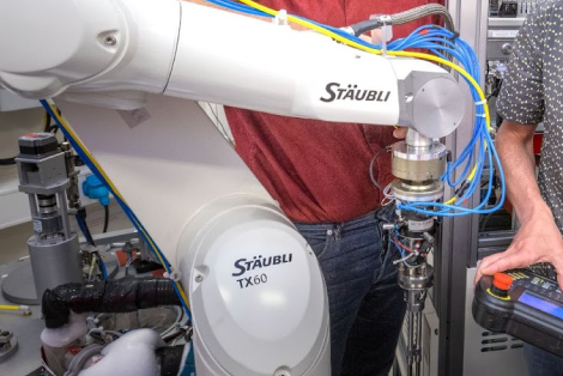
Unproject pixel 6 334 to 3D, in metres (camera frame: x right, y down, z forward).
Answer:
(-0.55, 0.29, 1.32)

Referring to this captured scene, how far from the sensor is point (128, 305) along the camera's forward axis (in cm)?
106

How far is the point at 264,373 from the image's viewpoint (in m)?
0.60

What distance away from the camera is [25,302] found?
1.50 m

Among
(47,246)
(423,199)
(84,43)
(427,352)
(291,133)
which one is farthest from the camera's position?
(427,352)

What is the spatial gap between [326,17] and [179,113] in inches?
18.7

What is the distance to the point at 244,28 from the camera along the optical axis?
1.80 feet

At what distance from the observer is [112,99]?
0.60m

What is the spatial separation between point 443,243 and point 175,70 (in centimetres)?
104

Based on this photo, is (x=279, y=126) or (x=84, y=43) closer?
(x=84, y=43)

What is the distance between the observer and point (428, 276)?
669 millimetres

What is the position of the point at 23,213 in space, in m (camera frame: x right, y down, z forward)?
(-1.09, 0.09, 2.70)

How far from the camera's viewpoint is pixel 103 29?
496 mm

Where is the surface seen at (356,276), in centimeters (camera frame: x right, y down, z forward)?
(17, 19, 122)

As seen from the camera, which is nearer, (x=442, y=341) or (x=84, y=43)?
(x=84, y=43)

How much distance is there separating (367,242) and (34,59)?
0.85m

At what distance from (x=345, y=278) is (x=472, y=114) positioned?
65cm

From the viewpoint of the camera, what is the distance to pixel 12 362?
1.30 meters

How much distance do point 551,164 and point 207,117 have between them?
0.69 m

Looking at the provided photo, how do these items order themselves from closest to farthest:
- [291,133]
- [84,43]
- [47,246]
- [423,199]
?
[84,43] < [423,199] < [291,133] < [47,246]

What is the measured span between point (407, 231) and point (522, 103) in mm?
571

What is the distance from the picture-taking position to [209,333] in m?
0.61
